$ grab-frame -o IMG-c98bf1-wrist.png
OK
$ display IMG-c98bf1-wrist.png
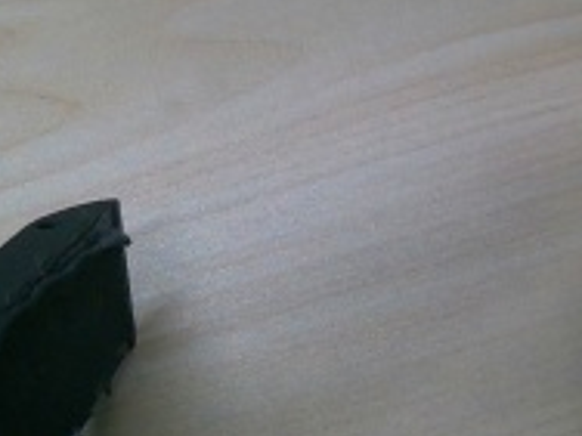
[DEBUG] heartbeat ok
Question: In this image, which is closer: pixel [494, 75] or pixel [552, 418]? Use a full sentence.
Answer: Comparing how far pixel [494, 75] and pixel [552, 418] are from the camera, the nearer is pixel [552, 418].

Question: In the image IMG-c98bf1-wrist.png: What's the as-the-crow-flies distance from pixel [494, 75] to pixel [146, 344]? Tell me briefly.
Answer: The Euclidean distance from pixel [494, 75] to pixel [146, 344] measures 7.8 centimetres.

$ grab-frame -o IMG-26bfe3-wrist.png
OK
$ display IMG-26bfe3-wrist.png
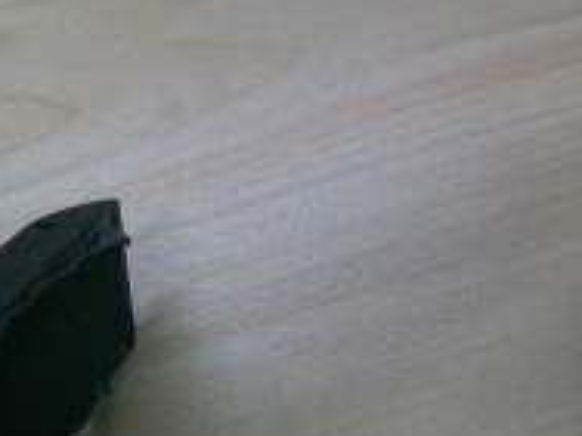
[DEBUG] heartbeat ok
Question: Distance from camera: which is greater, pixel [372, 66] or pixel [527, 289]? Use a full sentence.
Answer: In terms of distance to the camera, between pixel [372, 66] and pixel [527, 289] the larger belongs to pixel [372, 66].

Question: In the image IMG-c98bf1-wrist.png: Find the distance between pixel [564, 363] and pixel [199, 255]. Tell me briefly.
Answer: The Euclidean distance from pixel [564, 363] to pixel [199, 255] measures 6.0 centimetres.

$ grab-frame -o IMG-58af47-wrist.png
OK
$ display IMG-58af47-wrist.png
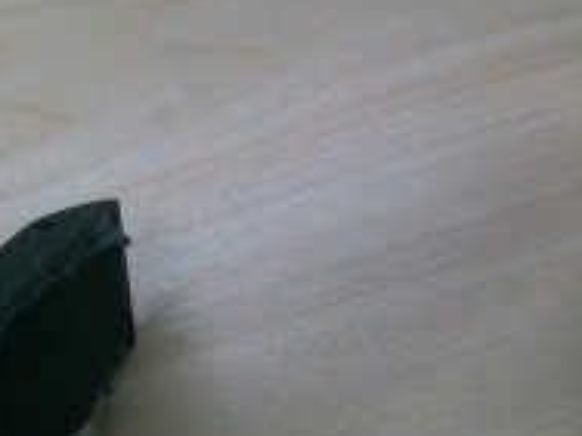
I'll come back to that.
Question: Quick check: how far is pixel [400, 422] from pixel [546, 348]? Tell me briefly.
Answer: distance from pixel [400, 422] to pixel [546, 348] is roughly 2.5 centimetres

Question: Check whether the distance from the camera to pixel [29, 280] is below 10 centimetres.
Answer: Yes.

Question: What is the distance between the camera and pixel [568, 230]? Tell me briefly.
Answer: In camera coordinates, pixel [568, 230] has a depth of 10.8 centimetres.

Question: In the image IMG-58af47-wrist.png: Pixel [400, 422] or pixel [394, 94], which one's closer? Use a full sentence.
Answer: The nearer to the camera, of pixel [394, 94] and pixel [400, 422], is pixel [400, 422].

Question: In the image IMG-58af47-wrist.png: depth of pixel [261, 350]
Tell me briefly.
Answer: The distance between the lens and pixel [261, 350] is 10.3 centimetres.

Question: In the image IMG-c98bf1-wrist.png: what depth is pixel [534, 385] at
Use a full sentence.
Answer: From where the picture was taken, pixel [534, 385] is about 9.8 centimetres away.

